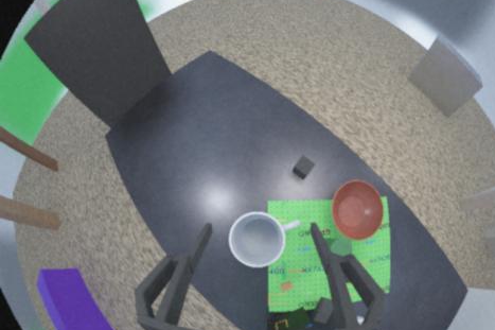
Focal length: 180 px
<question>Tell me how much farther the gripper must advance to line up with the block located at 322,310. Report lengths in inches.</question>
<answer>Approximately 1.8 in.</answer>
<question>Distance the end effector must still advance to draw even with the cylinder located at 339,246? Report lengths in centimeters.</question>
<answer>Approximately 8.3 cm.</answer>
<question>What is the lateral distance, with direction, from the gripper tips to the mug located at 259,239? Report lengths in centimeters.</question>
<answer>Left by 1.2 cm.</answer>
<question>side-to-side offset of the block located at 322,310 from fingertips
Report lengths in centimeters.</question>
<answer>Right by 11.9 cm.</answer>
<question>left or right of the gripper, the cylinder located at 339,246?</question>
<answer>Right.</answer>
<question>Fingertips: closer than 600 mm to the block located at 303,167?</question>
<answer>Yes.</answer>
